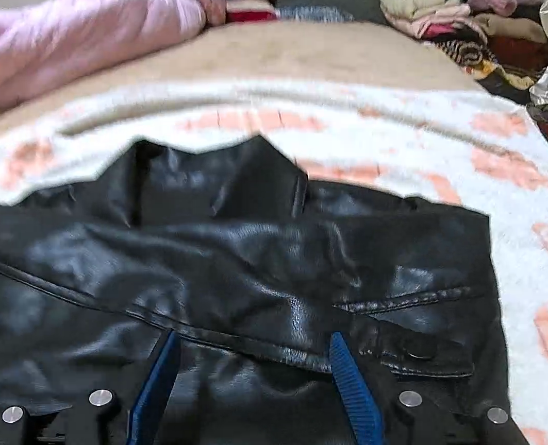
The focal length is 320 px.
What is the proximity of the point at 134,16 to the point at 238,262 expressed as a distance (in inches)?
37.06

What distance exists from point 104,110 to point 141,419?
0.444 meters

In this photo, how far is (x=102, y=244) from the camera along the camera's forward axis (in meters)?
0.170

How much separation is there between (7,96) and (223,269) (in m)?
1.042

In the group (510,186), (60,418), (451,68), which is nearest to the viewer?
(60,418)

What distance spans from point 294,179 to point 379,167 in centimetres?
10.6

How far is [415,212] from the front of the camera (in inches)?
7.21

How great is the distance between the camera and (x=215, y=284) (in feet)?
0.499

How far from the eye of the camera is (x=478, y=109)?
453mm

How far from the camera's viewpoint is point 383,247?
0.165 metres

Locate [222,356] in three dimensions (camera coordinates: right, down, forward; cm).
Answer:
(-2.3, 6.0, 13.1)

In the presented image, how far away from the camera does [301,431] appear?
0.322 ft

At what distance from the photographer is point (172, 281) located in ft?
0.512

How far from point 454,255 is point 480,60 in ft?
4.707

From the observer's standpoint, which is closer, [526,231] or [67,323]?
[67,323]

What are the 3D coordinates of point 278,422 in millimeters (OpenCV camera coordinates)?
(3, 77, 104)

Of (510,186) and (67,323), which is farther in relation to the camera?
(510,186)

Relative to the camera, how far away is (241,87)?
1.440 ft

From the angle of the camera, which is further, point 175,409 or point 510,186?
point 510,186

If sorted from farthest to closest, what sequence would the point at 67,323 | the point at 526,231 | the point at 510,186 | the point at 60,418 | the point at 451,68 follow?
the point at 451,68, the point at 510,186, the point at 526,231, the point at 67,323, the point at 60,418

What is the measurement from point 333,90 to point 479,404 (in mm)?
446

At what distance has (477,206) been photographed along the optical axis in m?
0.253

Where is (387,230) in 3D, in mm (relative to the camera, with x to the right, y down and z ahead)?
(64, 4, 172)
